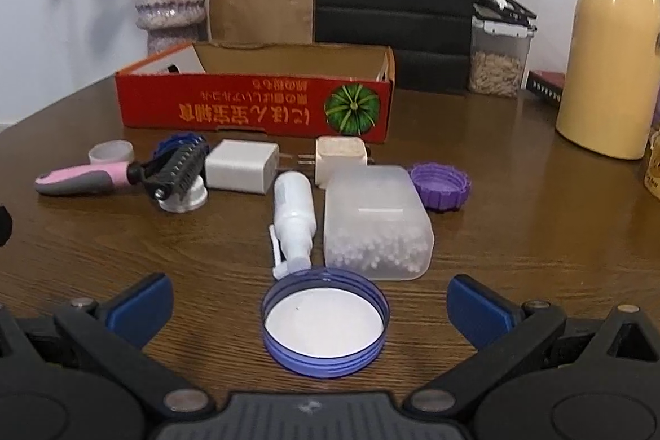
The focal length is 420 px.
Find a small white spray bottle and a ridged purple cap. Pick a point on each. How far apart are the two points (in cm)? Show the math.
Small white spray bottle: at (291, 217), depth ≈ 27.1 cm
Ridged purple cap: at (439, 186), depth ≈ 32.4 cm
Difference in the image plane ≈ 11.6 cm
Depth difference = 32.4 - 27.1 = 5.3 cm
Distance = sqrt(difference in the image plane^2 + depth difference^2) = sqrt(11.6^2 + 5.3^2) = 12.8 cm
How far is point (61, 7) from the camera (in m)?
0.807
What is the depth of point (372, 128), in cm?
43.9
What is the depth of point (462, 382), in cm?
6.1
